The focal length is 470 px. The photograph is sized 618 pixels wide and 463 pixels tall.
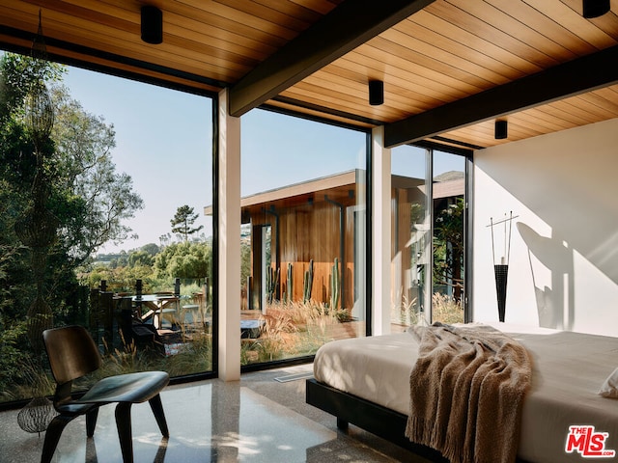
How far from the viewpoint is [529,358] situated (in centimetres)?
266

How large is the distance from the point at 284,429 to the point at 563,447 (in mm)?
1682

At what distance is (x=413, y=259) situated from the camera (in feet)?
19.2

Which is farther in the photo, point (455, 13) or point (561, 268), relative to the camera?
point (561, 268)

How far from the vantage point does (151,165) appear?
405 centimetres

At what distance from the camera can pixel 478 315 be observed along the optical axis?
627 centimetres

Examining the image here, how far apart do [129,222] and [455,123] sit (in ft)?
10.6

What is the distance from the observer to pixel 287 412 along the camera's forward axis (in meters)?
3.33

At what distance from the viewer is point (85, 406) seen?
2375 mm

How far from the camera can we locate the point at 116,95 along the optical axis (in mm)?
3873

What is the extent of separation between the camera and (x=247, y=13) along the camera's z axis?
9.80 ft

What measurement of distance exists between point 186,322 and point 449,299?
11.8ft

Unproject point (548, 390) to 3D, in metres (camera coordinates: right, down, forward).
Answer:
(1.07, 0.71, 2.08)

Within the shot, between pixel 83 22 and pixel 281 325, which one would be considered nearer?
pixel 83 22

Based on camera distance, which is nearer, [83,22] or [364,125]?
[83,22]

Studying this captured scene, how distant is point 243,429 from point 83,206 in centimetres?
211

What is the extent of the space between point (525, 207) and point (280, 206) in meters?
3.16

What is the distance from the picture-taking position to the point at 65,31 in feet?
10.8

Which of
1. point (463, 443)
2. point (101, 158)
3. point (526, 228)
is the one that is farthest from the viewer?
point (526, 228)

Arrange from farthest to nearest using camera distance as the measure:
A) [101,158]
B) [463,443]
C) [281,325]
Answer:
[281,325] > [101,158] > [463,443]

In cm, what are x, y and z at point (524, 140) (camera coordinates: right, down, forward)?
(272, -115, 586)

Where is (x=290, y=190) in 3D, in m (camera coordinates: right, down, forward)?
(-0.20, -0.43, 4.89)

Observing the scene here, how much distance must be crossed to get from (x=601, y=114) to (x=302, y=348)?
158 inches
